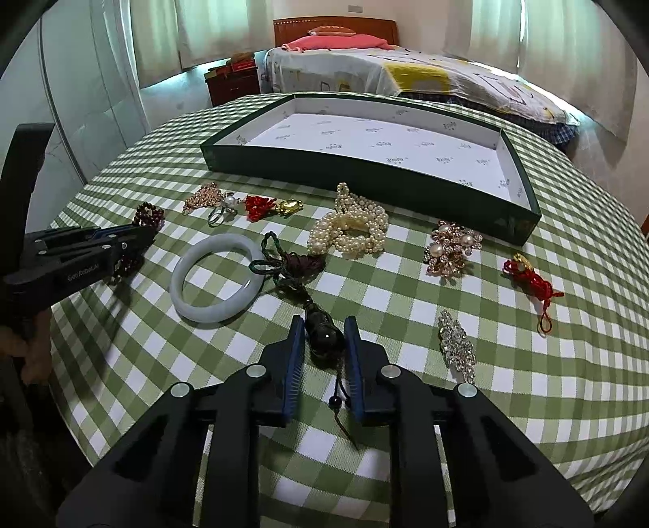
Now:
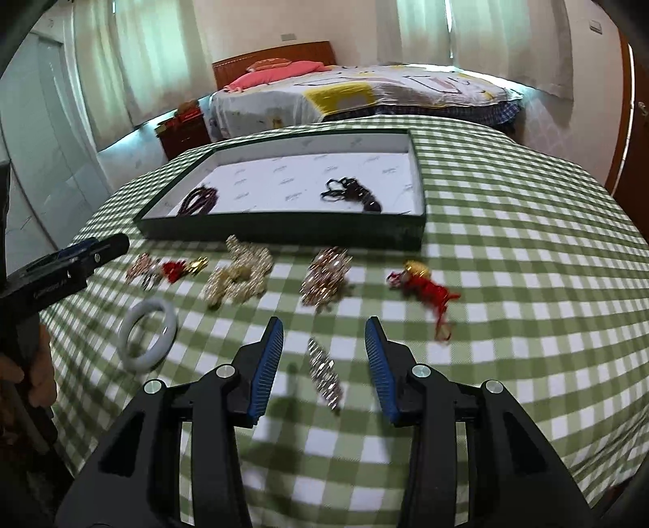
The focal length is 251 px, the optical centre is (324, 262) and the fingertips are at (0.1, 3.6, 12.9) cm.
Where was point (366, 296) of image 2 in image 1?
[484, 278]
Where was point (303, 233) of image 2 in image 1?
[418, 200]
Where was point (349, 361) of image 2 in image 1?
[475, 339]
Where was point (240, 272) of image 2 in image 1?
[351, 224]
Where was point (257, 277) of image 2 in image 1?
[376, 233]
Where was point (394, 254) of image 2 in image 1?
[502, 244]
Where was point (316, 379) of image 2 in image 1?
[451, 355]
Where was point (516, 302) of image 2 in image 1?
[586, 312]
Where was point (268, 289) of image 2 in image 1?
[385, 249]
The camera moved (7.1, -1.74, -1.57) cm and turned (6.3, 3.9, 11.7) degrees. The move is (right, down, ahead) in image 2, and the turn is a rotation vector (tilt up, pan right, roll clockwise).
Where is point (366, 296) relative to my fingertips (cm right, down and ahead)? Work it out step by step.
In image 1: (484, 278)
Lens distortion: too large to triangulate
Estimated depth ≈ 16.5 cm
Right of the camera = (x − centre x) × depth ÷ focal length = (366 − 324) × 16.5 ÷ 251 = 2.8 cm
Down from the camera = (y − centre y) × depth ÷ focal length = (296 − 262) × 16.5 ÷ 251 = 2.2 cm
From the fingertips = (right, down, depth) − fingertips = (2.8, 2.2, 16.5) − (0.1, 3.6, 12.9) = (2.7, -1.4, 3.6) cm
Between the fingers? no
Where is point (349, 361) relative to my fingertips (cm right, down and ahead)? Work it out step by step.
In image 1: (475, 339)
Lens distortion: too large to triangulate
Estimated depth ≈ 13.5 cm
Right of the camera ≈ 1.4 cm
Down from the camera ≈ 5.7 cm
From the fingertips = (right, down, depth) − fingertips = (1.4, 5.7, 13.5) − (0.1, 3.6, 12.9) = (1.3, 2.1, 0.6) cm
Between the fingers? no
